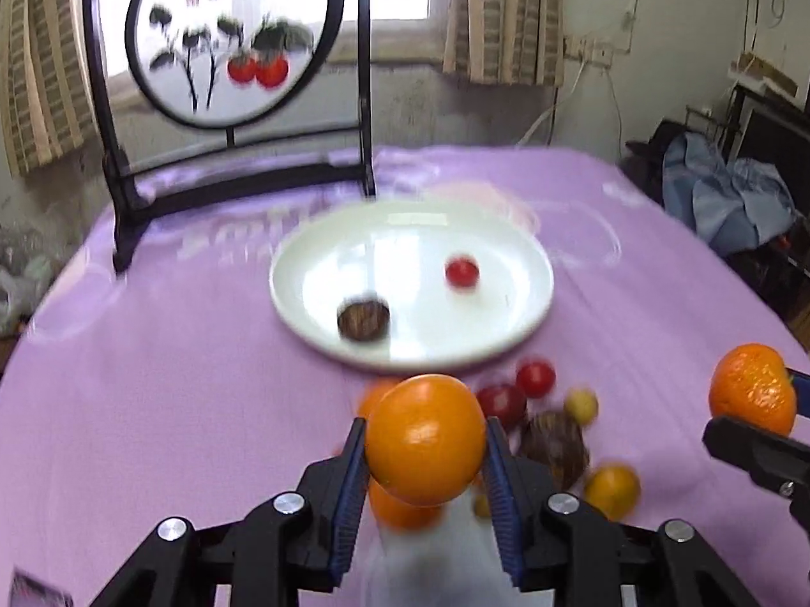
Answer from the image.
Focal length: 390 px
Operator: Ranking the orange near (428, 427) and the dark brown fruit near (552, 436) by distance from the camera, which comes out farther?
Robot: dark brown fruit
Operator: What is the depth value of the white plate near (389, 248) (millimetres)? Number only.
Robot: 406
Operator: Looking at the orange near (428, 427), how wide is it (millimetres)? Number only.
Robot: 33
